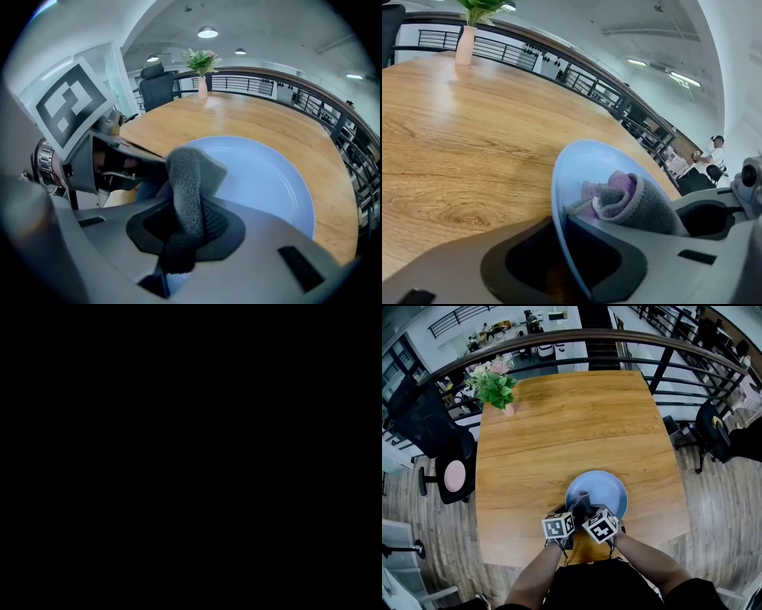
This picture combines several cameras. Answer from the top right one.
Give me the direct distance from pixel (597, 71) to pixel (458, 164). Use feet. Answer in JSON.
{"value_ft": 3.2}
Using depth, how far is pixel (482, 156) from pixel (656, 55)? Use feet. Answer in JSON.
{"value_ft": 19.7}
distance camera pixel (458, 164)
Use feet. Answer in JSON.
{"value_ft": 0.3}
Find the distance between pixel (656, 55) and the camera. Use feet. Answer in JSON.
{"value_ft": 11.9}
Judging from the image, how far is pixel (623, 55) from pixel (666, 94)? Use feet. Answer in JSON.
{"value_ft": 8.2}
In this image, is pixel (617, 66) over 30 feet away from the camera? Answer in JSON.
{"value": false}
Of the two, pixel (666, 94) and pixel (482, 156), which is closest to the camera? Answer in JSON.
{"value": "pixel (482, 156)"}
